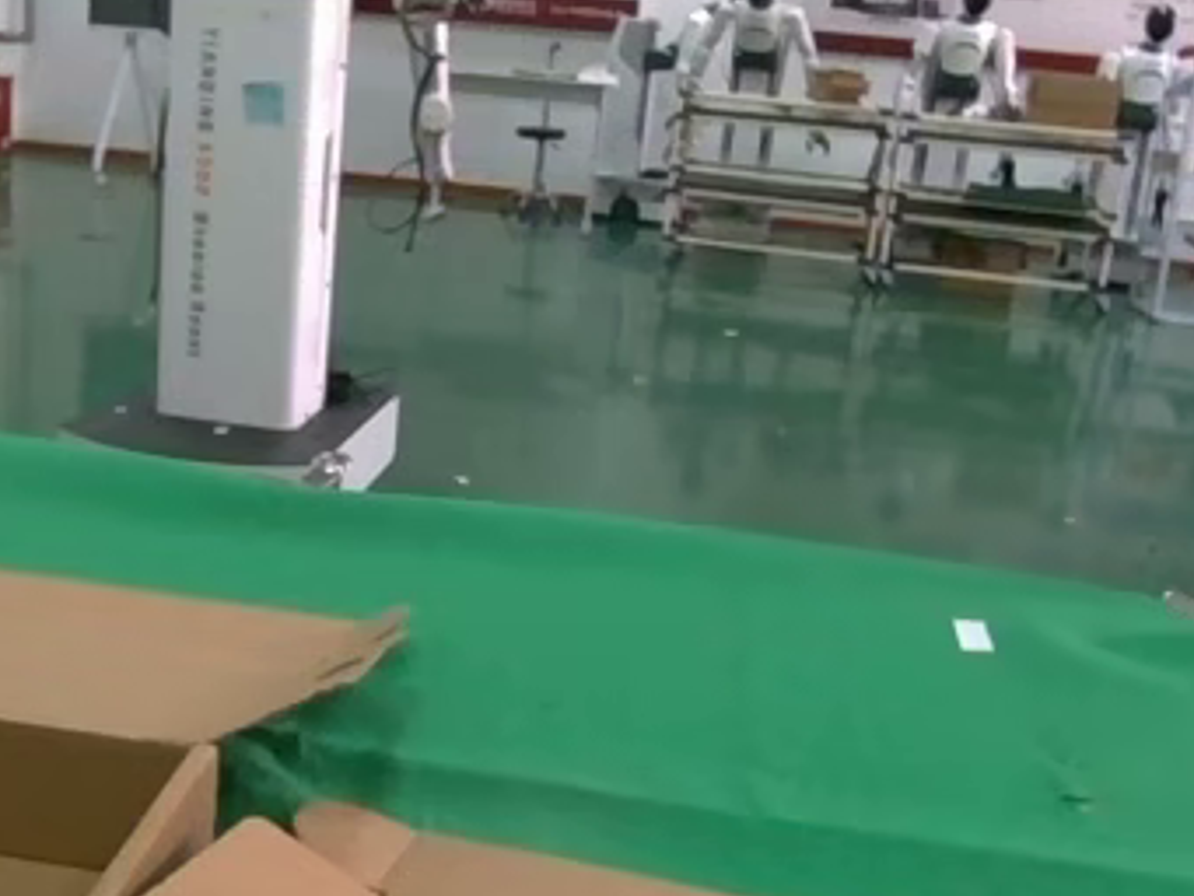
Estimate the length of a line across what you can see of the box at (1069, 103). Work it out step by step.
Physical size ≈ 36.6 cm
Edges: (1027, 103), (1118, 103)
Size in the image = 1118 - 1027 = 91 px
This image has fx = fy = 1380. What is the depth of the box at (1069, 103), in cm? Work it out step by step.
Depth = focal length * physical size / size in the image = 1380 * 36.6 / 91 = 555.0 cm
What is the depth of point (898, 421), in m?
4.059
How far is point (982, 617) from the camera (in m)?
0.720
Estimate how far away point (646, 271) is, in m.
5.770
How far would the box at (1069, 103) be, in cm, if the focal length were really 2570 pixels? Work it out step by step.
Depth = focal length * physical size / size in the image = 2570 * 36.6 / 91 = 1033.6 cm
